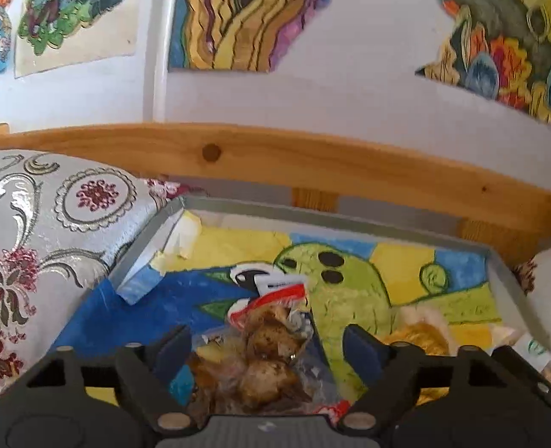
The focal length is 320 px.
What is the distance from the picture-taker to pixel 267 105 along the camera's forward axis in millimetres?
348

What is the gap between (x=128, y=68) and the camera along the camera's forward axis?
345mm

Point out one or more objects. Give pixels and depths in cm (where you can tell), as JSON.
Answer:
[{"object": "grey tray", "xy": [307, 212], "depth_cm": 31.5}, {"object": "yellow snack packet", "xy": [422, 338]}, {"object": "wooden rail", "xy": [307, 157], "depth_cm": 29.8}]

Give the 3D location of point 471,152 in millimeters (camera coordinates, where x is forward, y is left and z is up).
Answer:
(331, -241, 93)

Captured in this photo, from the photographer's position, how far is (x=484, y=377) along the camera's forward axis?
72 millimetres

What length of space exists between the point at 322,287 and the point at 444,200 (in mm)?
158

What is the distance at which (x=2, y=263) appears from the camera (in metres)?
0.169

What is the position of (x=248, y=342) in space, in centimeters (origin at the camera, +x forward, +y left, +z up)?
(17.6, 1.6, -7.0)

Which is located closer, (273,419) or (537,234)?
(273,419)

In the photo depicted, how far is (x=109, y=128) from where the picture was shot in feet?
1.010

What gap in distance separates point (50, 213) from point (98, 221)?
1.67 inches

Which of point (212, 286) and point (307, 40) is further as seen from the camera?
point (307, 40)

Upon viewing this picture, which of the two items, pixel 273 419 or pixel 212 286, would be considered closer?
pixel 273 419

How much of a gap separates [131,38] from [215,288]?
33.6cm

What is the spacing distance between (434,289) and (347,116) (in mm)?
209

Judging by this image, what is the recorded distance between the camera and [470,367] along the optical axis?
0.247 feet

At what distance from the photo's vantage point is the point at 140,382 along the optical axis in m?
0.070

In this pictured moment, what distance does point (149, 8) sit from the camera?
311mm
